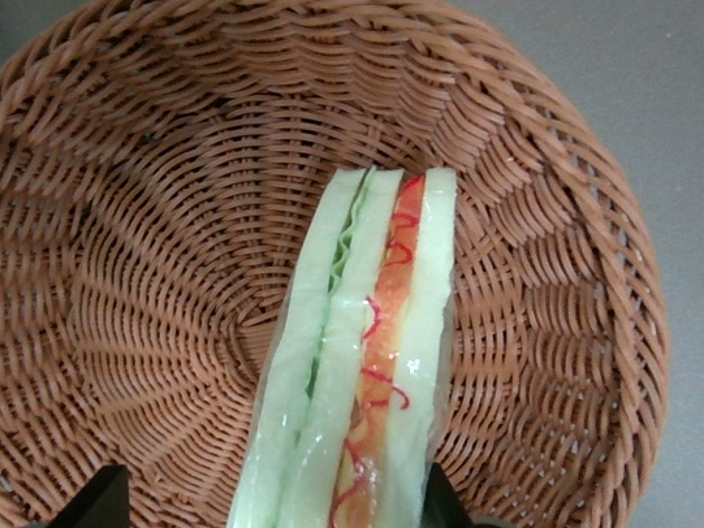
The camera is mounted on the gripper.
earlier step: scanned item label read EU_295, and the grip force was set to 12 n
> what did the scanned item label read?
the label read EU_295.
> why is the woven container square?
it's actually round, not square.
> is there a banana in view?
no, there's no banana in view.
> How far does the sandwich at (355,389) lie from the point of view of this shot? Use mm. Just the number.
138
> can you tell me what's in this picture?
a plastic-wrapped sandwich with green and orange-red fillings sits in a round brown wicker basket on a grey surface, with dark gripper tips at the bottom edge.
> How far into the scene is point (349,518), counting from the camera? Use mm. Just the number.
124
> What's the distance to point (272,298) from the camera position? Use mm. Just the number.
223
